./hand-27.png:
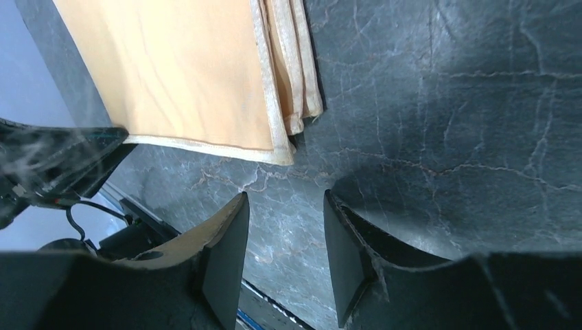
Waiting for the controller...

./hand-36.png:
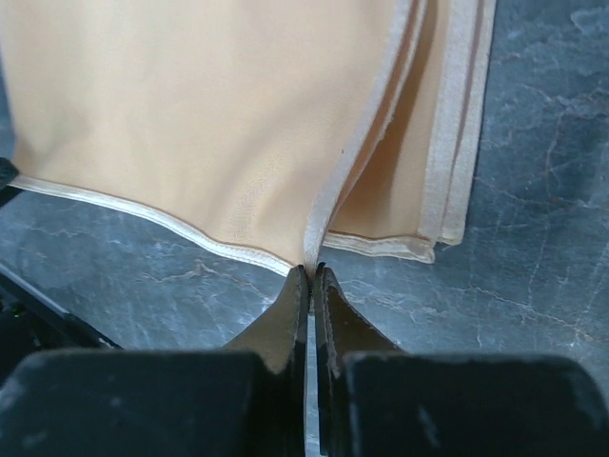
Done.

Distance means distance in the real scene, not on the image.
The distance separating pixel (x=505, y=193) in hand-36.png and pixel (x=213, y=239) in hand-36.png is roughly 14.2 cm.
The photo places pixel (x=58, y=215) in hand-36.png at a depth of 30.8 cm.
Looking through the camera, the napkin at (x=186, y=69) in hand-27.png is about 18.9 cm away.
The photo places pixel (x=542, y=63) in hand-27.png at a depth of 7.6 cm.
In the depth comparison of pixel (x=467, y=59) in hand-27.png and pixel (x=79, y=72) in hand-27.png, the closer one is pixel (x=467, y=59) in hand-27.png.
